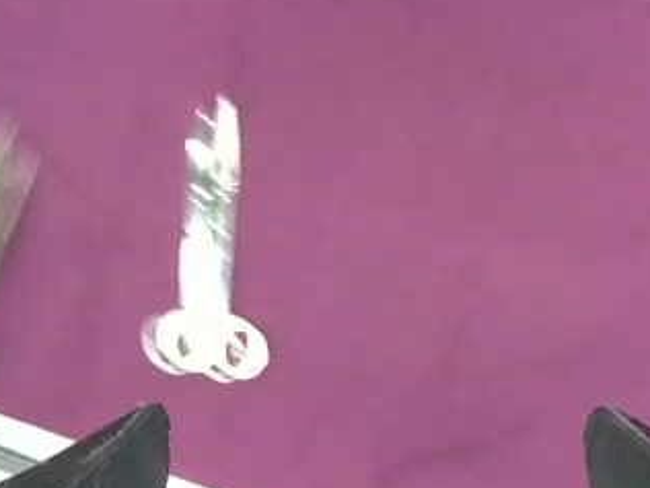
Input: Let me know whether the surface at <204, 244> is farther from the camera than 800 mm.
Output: No
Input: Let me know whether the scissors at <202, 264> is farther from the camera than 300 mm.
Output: Yes
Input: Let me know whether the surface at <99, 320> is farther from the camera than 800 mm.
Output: No
